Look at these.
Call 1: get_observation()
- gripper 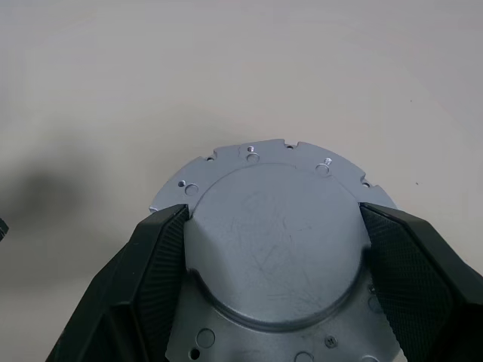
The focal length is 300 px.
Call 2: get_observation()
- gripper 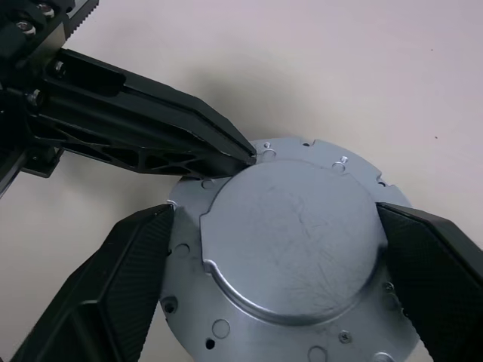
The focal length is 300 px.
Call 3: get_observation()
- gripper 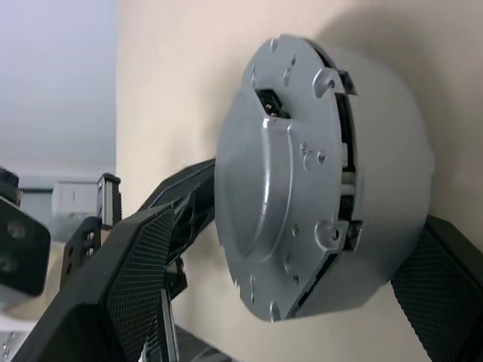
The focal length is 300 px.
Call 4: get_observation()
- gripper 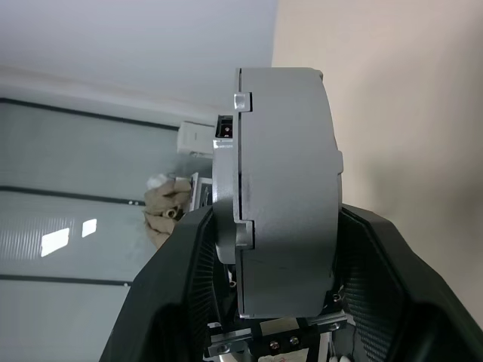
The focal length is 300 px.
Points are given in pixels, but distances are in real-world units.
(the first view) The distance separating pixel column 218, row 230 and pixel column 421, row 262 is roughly 2.1 in.
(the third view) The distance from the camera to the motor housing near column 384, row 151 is 2.7 in.
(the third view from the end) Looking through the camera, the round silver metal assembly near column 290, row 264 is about 3.3 in away.
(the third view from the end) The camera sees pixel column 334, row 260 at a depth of 3.3 in.
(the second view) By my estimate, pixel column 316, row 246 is 3.4 in from the camera.
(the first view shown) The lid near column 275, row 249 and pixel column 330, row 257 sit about 0.6 in from each other.
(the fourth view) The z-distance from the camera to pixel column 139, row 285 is 2.5 in.
